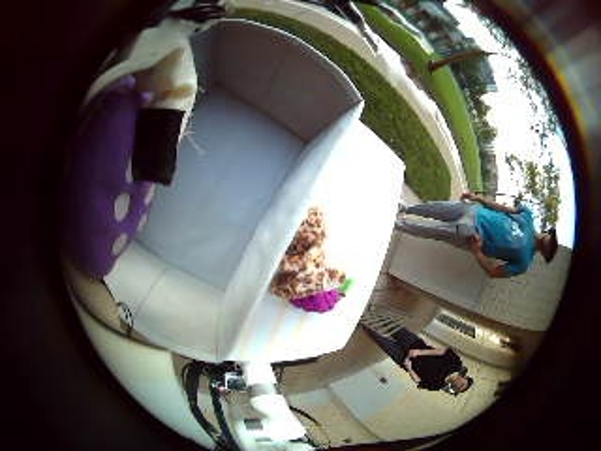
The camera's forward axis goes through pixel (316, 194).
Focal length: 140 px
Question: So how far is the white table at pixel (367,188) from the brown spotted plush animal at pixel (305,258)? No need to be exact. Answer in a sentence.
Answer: The distance separating the white table at pixel (367,188) and the brown spotted plush animal at pixel (305,258) is roughly 10 in.

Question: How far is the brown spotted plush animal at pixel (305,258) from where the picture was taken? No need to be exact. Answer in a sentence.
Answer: The brown spotted plush animal at pixel (305,258) lies at roughly 8 in from the camera.

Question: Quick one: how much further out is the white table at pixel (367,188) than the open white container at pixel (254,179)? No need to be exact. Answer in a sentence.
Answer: The depth of the white table at pixel (367,188) exceeds that of the open white container at pixel (254,179) by 5 in.

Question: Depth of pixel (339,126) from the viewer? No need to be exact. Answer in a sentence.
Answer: From the lens, pixel (339,126) is about 6 in away.

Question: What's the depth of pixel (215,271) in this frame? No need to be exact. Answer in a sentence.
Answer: In camera coordinates, pixel (215,271) has a depth of 8 in.

